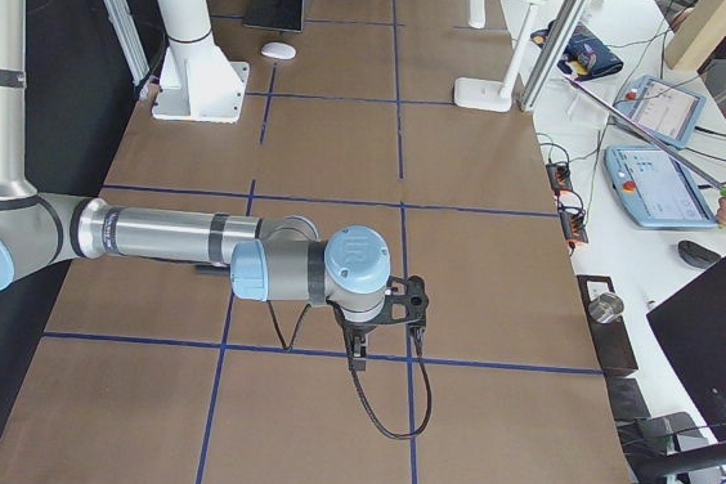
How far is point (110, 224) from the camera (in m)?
0.714
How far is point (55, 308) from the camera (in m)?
1.074
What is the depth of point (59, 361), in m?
1.005
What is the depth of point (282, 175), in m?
1.295
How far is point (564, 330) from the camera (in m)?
1.044
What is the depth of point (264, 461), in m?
0.897
